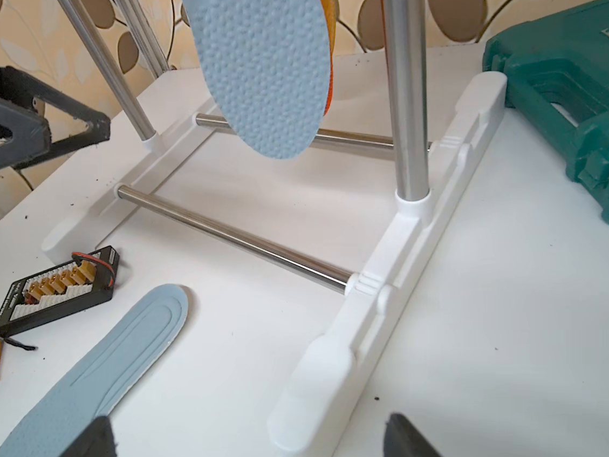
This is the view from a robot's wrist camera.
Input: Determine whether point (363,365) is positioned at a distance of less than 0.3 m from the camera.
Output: yes
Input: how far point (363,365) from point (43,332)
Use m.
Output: roughly 0.352 m
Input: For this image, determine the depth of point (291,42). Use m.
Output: Roughly 0.208 m.
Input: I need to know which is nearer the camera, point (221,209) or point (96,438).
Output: I'd say point (96,438).
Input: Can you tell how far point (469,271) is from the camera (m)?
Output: 0.309 m from the camera.
